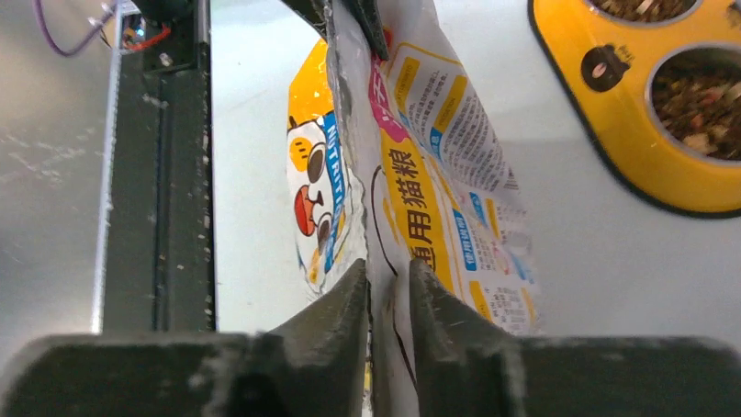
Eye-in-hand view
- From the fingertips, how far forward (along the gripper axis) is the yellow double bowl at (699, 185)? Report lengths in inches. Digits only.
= 7.3
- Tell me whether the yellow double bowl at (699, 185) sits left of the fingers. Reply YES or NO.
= NO
